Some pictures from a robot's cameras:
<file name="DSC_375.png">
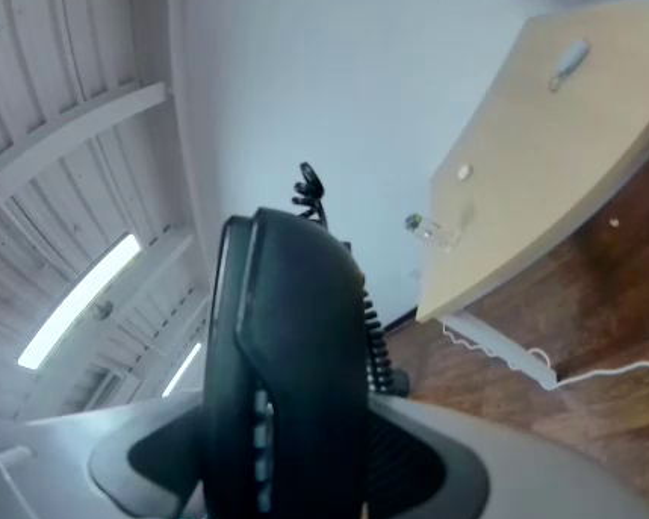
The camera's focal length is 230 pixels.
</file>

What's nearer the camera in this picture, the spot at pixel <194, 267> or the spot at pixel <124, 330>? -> the spot at pixel <124, 330>
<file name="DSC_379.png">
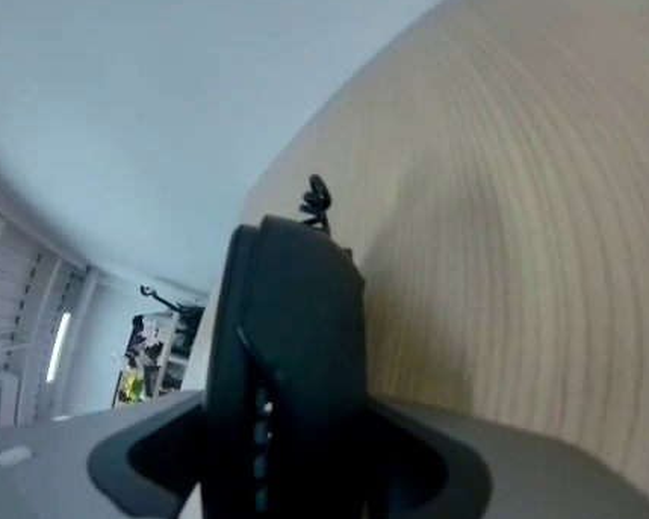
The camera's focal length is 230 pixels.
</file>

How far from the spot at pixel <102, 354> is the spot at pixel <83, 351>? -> 0.36 m
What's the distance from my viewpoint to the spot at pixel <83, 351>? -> 2.54 m
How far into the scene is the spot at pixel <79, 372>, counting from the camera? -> 2.37 m
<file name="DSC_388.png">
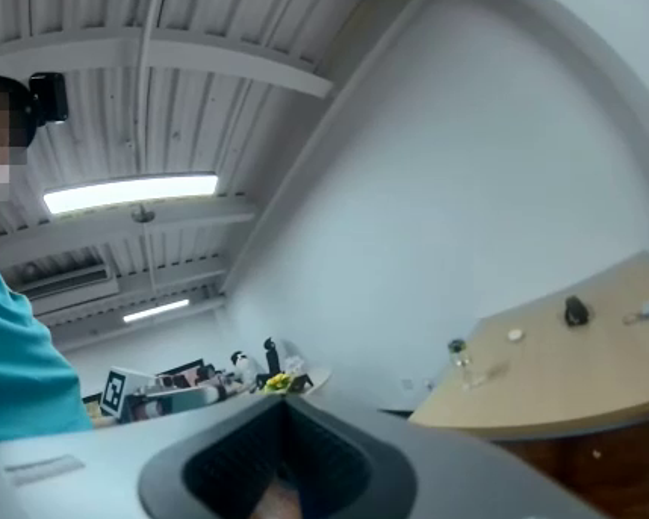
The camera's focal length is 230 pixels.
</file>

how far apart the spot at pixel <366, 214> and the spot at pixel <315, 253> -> 0.64 m
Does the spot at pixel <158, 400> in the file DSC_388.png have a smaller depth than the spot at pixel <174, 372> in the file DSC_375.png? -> yes
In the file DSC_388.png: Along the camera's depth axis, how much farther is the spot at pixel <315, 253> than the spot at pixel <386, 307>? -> 0.42 m
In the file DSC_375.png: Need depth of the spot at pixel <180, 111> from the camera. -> 1.24 m
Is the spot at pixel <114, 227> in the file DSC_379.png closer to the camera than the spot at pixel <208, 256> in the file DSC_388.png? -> yes
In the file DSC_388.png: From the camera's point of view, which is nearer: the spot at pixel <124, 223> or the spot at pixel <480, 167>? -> the spot at pixel <480, 167>
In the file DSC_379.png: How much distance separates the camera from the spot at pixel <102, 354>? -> 2.77 m
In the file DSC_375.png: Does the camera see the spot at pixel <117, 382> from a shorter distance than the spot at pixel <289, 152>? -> no
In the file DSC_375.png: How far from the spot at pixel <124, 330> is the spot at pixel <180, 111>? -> 2.44 m
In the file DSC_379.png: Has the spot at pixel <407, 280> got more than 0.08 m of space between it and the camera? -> yes
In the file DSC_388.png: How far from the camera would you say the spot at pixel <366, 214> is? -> 1.62 m
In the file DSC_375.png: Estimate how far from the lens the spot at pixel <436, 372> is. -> 1.46 m
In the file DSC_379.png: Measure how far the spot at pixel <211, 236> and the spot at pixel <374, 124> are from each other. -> 0.93 m
